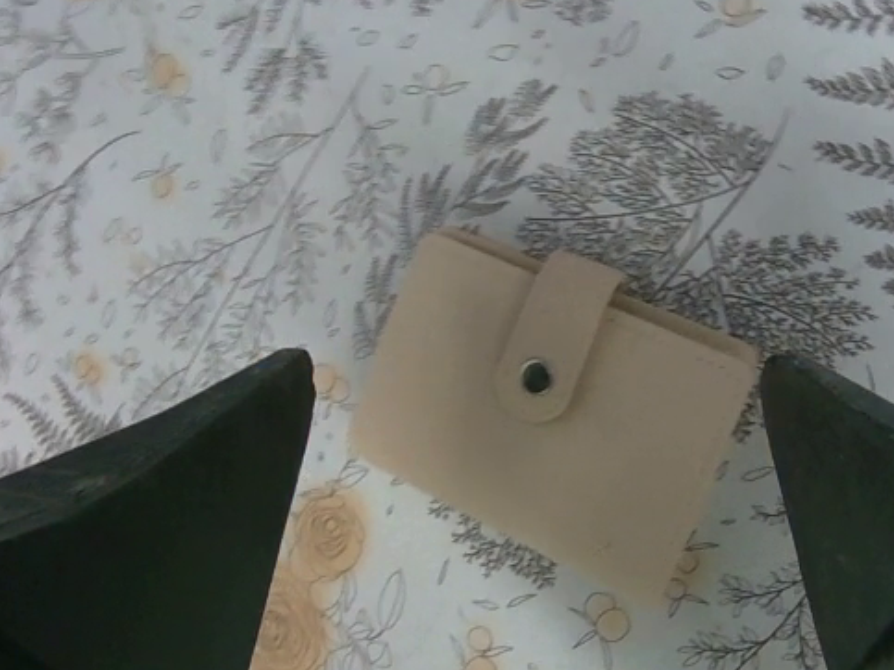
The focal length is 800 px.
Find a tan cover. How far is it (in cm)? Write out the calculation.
Location: (580, 463)
Endpoints: (385, 324), (714, 477)
Size in the image = √((714 - 385)² + (477 - 324)²) = 363 px
True size ≈ 10.4 cm
Depth = focal length · true size / size in the image = 800 · 10.4 / 363 = 22.9 cm
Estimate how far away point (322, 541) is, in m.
0.267
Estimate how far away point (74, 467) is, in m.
0.090
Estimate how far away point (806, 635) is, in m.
0.215
